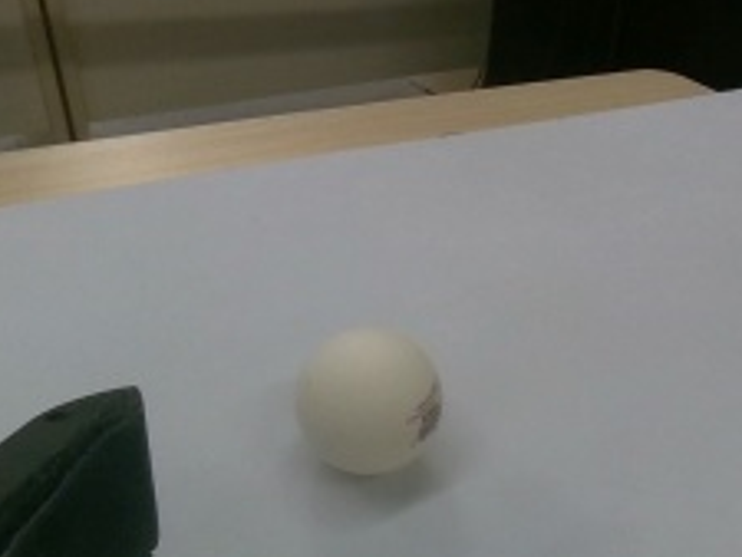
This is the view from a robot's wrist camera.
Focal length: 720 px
Along the camera's viewing axis, the ball is 18 cm out.
Measured across, the ball comes to 4 cm.
